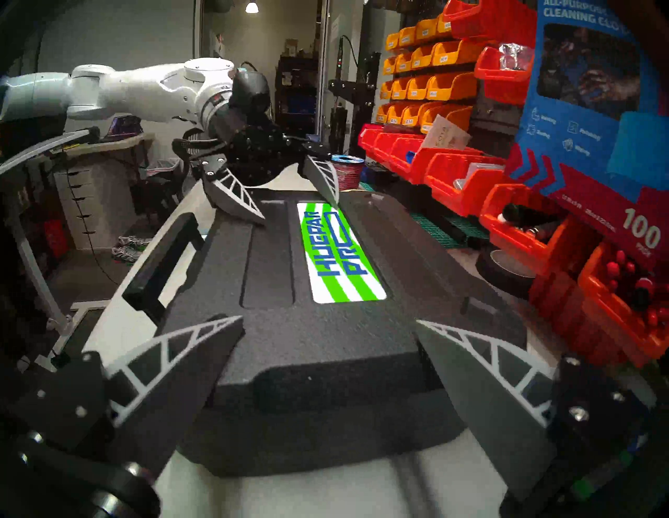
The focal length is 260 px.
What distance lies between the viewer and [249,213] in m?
0.21

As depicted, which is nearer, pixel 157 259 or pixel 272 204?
pixel 157 259

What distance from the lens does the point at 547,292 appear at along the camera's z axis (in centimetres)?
29.4

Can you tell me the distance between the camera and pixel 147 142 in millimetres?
2015

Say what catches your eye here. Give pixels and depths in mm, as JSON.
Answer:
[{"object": "textured lid", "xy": [307, 343], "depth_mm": 113}]

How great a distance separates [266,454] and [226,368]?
0.228 ft

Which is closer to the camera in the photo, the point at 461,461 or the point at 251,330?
the point at 251,330

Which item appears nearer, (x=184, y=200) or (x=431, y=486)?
(x=431, y=486)

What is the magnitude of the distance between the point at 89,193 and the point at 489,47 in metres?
2.48

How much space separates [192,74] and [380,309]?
0.40 m

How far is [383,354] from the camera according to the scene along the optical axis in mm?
111

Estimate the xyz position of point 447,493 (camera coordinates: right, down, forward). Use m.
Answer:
(0.080, 0.162, 0.141)

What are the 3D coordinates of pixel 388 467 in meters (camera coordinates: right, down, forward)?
(0.041, 0.148, 0.158)

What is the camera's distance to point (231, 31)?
368.5 centimetres

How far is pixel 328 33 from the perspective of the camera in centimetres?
167.1

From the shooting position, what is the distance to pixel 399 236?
0.696 feet

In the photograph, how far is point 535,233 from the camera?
24.0 cm

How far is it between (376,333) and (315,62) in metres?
4.72
